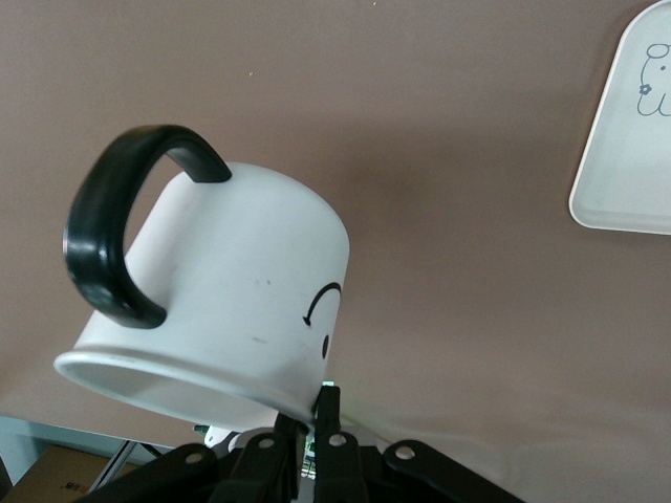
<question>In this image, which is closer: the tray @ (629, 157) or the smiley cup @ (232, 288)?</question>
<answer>the smiley cup</answer>
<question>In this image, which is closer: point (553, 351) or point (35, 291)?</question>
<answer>point (553, 351)</answer>
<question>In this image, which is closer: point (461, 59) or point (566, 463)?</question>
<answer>point (461, 59)</answer>
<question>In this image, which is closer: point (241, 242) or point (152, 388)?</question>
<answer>point (241, 242)</answer>
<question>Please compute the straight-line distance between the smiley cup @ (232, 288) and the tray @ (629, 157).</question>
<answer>18.2 in</answer>
